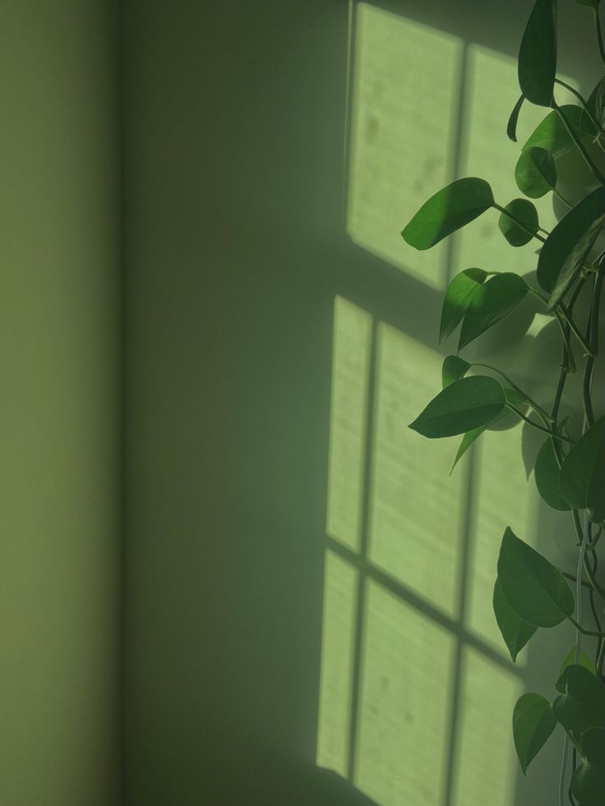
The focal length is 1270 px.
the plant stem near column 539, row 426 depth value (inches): 45.8
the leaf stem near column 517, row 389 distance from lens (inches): 45.1
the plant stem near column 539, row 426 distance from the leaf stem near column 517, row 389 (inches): 1.7
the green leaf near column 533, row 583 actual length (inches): 3.5
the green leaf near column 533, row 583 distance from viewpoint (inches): 43.1
